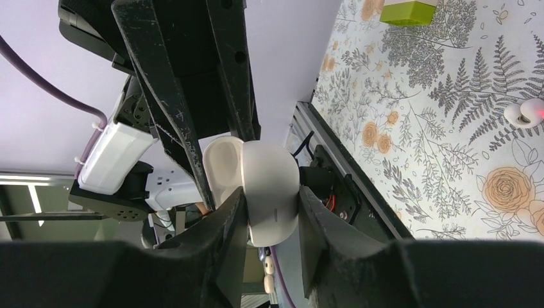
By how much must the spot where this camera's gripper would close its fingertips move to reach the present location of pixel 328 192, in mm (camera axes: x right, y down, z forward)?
(99, 47, 362)

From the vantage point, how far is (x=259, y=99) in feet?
2.46

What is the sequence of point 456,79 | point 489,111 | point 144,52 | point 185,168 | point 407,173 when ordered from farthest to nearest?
point 407,173 → point 456,79 → point 489,111 → point 185,168 → point 144,52

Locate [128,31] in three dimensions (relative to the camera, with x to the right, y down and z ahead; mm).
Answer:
(-80, -68, 150)

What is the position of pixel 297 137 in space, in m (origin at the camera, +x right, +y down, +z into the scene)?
(0.063, -0.052, 0.746)

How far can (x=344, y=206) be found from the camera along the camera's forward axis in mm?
477

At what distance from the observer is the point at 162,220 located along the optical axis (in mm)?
710

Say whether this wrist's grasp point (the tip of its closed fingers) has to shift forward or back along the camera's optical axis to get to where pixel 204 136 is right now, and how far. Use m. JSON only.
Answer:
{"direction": "forward", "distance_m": 0.067}

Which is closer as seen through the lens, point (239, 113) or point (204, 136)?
point (239, 113)

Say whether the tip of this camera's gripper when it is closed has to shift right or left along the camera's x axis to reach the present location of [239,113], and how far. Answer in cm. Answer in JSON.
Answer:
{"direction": "left", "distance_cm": 2.0}

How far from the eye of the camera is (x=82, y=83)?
2.115 feet

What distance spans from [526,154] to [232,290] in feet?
0.88

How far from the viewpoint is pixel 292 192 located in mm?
127

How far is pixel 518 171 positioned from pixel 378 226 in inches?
7.80

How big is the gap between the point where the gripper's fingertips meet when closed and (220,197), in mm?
28

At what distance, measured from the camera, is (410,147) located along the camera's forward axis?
0.35 meters

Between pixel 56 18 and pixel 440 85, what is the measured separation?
0.72 meters

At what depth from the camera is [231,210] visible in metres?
0.10

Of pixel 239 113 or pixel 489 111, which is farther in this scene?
pixel 489 111

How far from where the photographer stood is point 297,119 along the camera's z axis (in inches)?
30.12

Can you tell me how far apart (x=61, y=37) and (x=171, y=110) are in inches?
24.74

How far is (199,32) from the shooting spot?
0.17m

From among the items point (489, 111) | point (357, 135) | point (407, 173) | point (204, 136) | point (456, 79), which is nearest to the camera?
point (204, 136)

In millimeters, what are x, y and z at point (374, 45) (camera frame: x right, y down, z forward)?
(161, -179, 443)

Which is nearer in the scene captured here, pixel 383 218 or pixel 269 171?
pixel 269 171

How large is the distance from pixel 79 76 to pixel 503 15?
0.77 metres

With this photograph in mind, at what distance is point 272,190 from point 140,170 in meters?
0.41
